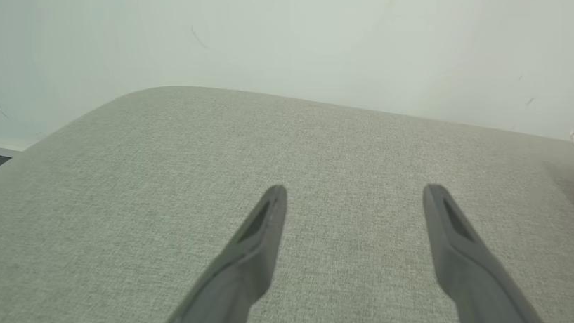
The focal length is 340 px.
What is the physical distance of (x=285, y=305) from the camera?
0.193 metres

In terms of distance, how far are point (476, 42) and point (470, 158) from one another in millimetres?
303

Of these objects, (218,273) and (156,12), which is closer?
(218,273)

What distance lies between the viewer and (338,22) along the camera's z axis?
1.867 feet

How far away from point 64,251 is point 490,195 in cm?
31.6

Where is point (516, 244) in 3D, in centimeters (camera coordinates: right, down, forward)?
(16.5, 6.0, 21.7)

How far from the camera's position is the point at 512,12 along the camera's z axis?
48.7 cm

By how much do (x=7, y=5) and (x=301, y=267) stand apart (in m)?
0.801

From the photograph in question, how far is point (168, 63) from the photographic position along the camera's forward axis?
68.6 cm

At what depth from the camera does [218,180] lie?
0.955ft

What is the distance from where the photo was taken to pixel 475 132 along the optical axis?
38.9 cm

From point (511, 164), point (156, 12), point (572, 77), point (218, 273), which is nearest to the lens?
point (218, 273)

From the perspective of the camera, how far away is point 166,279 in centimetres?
21.3

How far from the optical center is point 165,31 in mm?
657

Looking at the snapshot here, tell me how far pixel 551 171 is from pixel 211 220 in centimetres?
32.6

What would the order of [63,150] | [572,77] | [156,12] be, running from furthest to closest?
[156,12]
[572,77]
[63,150]

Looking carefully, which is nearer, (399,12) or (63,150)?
(63,150)

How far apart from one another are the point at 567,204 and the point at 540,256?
8.6cm

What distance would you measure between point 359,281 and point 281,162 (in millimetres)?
141

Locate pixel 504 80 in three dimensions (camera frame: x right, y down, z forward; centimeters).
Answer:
(37.0, -14.2, 53.4)

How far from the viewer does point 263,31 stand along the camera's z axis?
0.610 meters

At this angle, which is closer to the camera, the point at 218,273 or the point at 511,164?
the point at 218,273

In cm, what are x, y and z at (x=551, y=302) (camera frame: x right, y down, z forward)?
(16.4, 8.8, 17.9)
